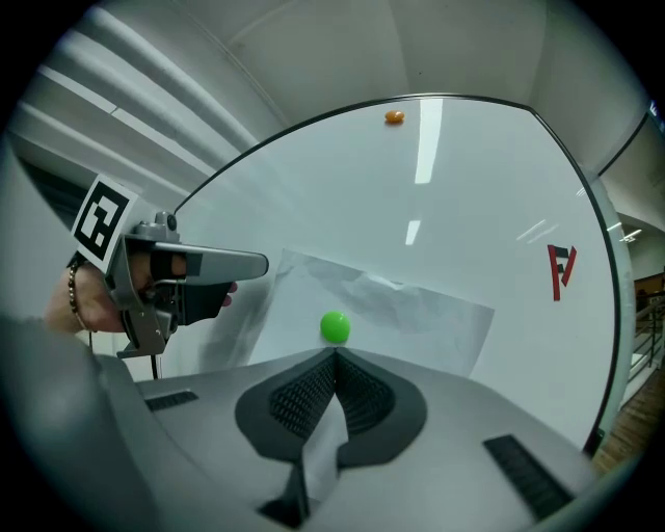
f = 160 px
The spot at pixel (366, 239) is at a depth of 16 cm.
Between the spot at pixel (275, 225) and the spot at pixel (469, 304), the distance is 24 cm.
From where the picture was taken, the spot at pixel (295, 153) is about 24 cm away.
